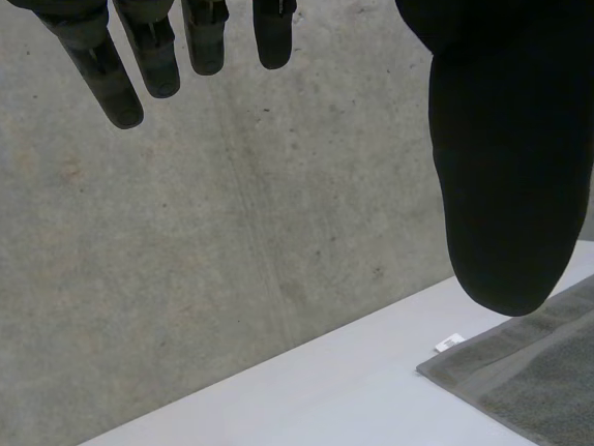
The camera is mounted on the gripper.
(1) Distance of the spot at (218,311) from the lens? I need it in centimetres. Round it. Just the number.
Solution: 69
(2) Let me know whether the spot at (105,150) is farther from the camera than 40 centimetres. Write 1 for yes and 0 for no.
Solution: 1
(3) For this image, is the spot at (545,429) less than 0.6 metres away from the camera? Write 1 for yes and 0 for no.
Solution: 1
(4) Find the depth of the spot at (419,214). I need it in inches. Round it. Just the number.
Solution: 33
